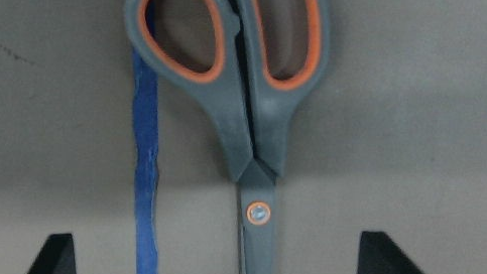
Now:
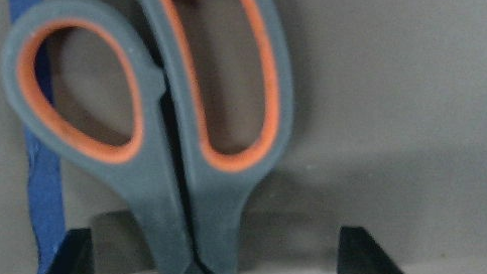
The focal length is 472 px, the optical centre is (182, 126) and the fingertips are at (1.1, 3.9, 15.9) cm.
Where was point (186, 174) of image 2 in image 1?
[251, 93]
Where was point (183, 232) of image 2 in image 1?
[247, 135]
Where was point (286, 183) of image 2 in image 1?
[321, 104]
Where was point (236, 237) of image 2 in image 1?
[285, 140]
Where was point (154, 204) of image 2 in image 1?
[228, 113]
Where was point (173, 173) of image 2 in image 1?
[243, 91]
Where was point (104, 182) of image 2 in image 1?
[193, 97]
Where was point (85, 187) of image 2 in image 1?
[174, 105]
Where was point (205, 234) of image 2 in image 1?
[263, 137]
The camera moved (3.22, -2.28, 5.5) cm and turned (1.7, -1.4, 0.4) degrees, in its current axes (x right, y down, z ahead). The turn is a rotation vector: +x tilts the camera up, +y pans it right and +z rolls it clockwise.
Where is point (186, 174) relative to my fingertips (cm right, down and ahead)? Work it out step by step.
Match in image 1: (251, 93)
Lens distortion: small
Corrected for the turn = (251, 93) rotated by (-1.7, 1.4, -0.4) degrees = (263, 106)
Disparity in x = 263 - 186 = 77 px
Pixels from centre = 263 - 182 = 81 px
Depth = (focal length * move right - pixels from centre * move ahead) / disparity = (472 * 3.22 - 81 * 5.5) / 77 = (1519.84 - 445.5) / 77 = 1074.34 / 77 = 14.0 cm
Right of the camera = (x - centre x) * depth / focal length = (186 - 182) * 14.0 / 472 = 0.1 cm
Down from the camera = (y - centre y) * depth / focal length = (174 - 126) * 14.0 / 472 = 1.4 cm
From the fingertips = (right, down, depth) - fingertips = (0.1, 1.4, 14.0) - (1.1, 3.9, 15.9) = (-1.0, -2.5, -1.9) cm
Would closing now pinch that exact spot? no
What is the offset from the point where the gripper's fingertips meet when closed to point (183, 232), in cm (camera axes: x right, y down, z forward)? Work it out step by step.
Match in image 1: (247, 135)
Lens distortion: small
Corrected for the turn = (247, 135) rotated by (-1.7, 1.4, -0.4) degrees = (259, 149)
Disparity in y = 149 - 232 = -83 px
Pixels from centre = 149 - 126 = 23 px
Depth = (focal length * move down - pixels from centre * move ahead) / disparity = (472 * (-2.28) - 23 * 5.5) / (-83) = (-1076.16 - 126.5) / (-83) = -1202.66 / (-83) = 14.5 cm
Right of the camera = (x - centre x) * depth / focal length = (183 - 182) * 14.5 / 472 = 0.0 cm
Down from the camera = (y - centre y) * depth / focal length = (232 - 126) * 14.5 / 472 = 3.3 cm
From the fingertips = (right, down, depth) - fingertips = (0.0, 3.3, 14.5) - (1.1, 3.9, 15.9) = (-1.1, -0.6, -1.4) cm
Would closing now pinch that exact spot? yes
